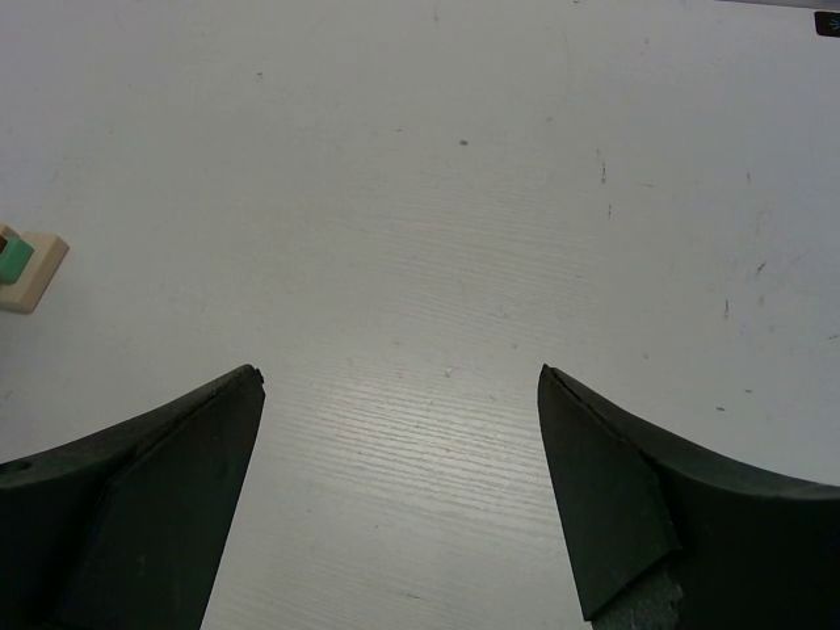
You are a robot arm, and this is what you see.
### Which way does the round mint-green block at [16, 255] need to move, left or right, to be horizontally centred in the photo?
1. right
2. left
1. right

### In the camera view, which horizontal direction from the tan base slab at [21, 295] is the gripper in?
1. right
2. left
1. right

